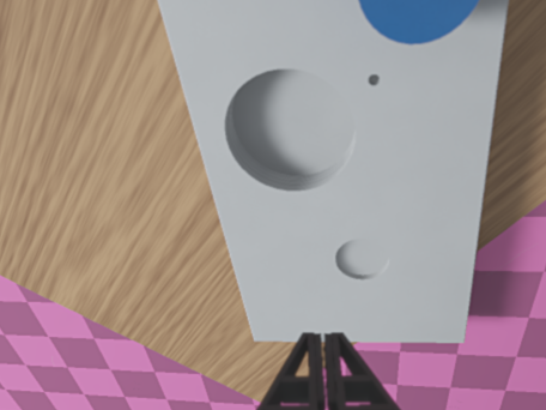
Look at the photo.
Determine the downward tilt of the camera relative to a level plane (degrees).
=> ~55°
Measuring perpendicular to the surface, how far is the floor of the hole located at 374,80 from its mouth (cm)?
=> ~0.3 cm
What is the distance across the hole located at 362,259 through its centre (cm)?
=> ~2.6 cm
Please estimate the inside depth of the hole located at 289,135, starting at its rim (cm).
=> ~1.4 cm
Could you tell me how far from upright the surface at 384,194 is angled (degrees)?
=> ~90°
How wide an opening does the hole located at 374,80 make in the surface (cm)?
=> ~0.4 cm
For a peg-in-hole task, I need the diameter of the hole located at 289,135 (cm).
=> ~5.3 cm
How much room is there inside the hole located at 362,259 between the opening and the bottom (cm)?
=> ~0.4 cm
